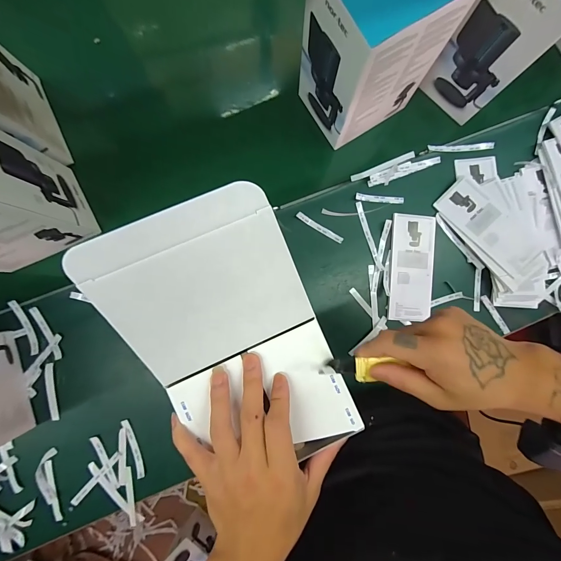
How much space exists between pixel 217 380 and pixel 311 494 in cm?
12.9

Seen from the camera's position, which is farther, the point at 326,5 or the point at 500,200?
the point at 500,200

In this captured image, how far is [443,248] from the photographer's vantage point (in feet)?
1.696

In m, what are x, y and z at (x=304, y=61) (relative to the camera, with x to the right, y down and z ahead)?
(0.038, -0.312, 0.440)

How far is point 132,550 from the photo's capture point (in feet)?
4.140

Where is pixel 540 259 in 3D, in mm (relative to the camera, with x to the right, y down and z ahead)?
(438, -37, 484)

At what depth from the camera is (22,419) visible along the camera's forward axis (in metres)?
0.501

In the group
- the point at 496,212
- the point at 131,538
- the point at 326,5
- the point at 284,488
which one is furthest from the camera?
the point at 131,538

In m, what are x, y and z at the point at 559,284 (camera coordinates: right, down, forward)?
(0.497, 0.006, 0.507)

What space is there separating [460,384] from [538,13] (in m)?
0.423

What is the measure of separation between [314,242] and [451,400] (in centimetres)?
33.1

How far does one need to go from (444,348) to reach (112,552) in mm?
1581

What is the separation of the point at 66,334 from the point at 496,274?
69.6 cm

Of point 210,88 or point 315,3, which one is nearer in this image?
point 315,3

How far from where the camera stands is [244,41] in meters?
1.314

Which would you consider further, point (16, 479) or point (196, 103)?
point (196, 103)

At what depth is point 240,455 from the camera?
10.27 inches

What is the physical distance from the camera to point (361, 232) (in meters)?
0.520

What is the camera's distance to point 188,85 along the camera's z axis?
1354mm

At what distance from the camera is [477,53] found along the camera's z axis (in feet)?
1.334

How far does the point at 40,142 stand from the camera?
470 mm

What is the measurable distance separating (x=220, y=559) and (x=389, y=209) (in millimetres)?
486

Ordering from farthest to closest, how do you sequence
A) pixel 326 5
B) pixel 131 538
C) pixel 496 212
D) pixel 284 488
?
pixel 131 538, pixel 496 212, pixel 326 5, pixel 284 488
